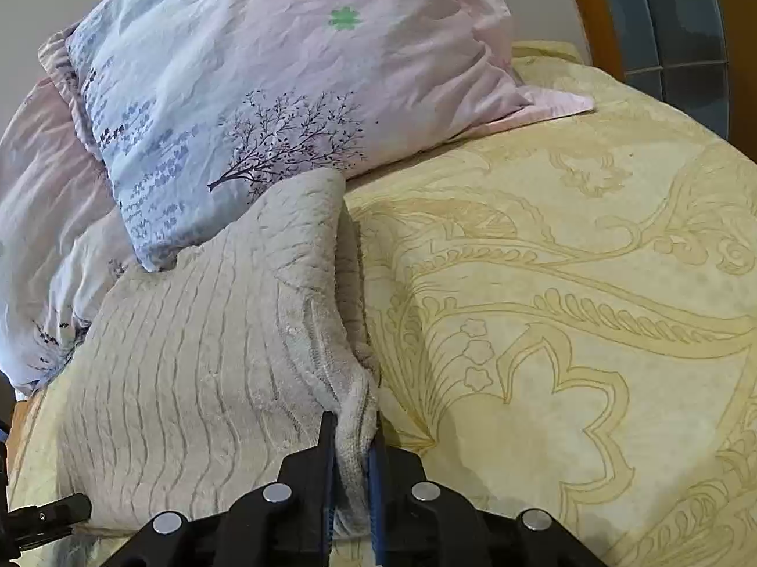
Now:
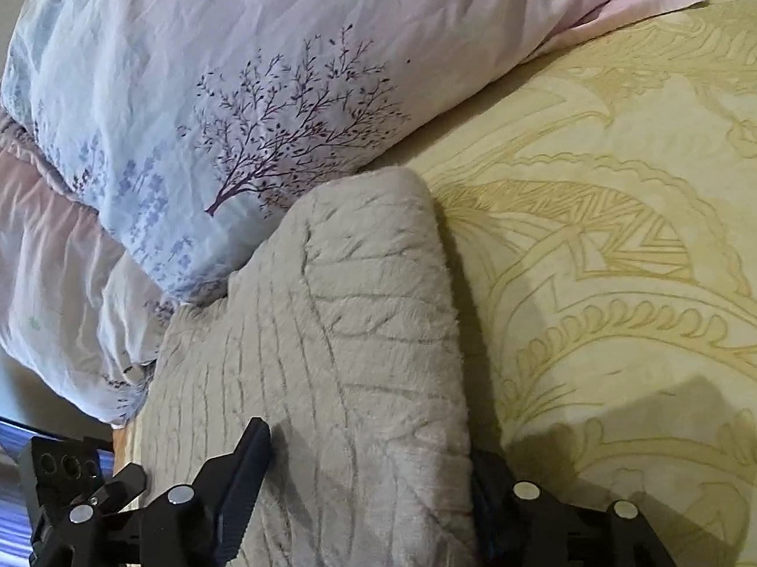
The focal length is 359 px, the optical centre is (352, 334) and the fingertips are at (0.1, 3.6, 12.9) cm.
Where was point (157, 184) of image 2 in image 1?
[182, 153]
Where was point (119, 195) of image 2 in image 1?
[145, 153]
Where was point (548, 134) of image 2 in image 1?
[448, 177]
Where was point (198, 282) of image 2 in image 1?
[172, 245]
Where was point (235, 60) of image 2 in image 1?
[277, 88]
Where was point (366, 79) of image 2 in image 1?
[349, 126]
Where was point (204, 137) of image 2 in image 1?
[234, 131]
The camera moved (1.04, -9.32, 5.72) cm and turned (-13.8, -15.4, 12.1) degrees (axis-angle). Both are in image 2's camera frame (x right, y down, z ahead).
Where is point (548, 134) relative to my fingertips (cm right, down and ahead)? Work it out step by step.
In image 1: (448, 177)
Lens distortion: too large to triangulate
Depth by eye ≈ 11.5 cm
Right of the camera ≈ 8.1 cm
Down from the camera ≈ -8.3 cm
From the fingertips = (right, down, depth) - fingertips = (8.1, -8.3, 11.5) - (0.1, 3.6, 12.9) = (8.0, -11.9, -1.4) cm
If I closed now, would that point be between the fingertips? no
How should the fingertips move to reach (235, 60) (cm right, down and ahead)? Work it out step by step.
In image 1: (277, 88)
Lens distortion: large, but it has little effect on this depth
Without the rotation = (277, 88) rotated by (13.8, 15.4, -12.1) degrees = (300, -34)
Parallax in y = -34 - 60 = -94 px
Pixels from centre = -34 - 334 = -368 px
Depth = (focal length · move down - pixels from centre · move ahead) / parallax = (359 · (-9.32) - (-368) · 5.72) / (-94) = (-3345.88 - (-2104.96)) / (-94) = -1240.92 / (-94) = 13.2 cm
Right of the camera ≈ -5.9 cm
Down from the camera ≈ -13.6 cm
From the fingertips = (right, down, depth) - fingertips = (-5.9, -13.6, 13.2) - (0.1, 3.6, 12.9) = (-6.0, -17.2, 0.3) cm
If I closed now, would that point be between the fingertips? no
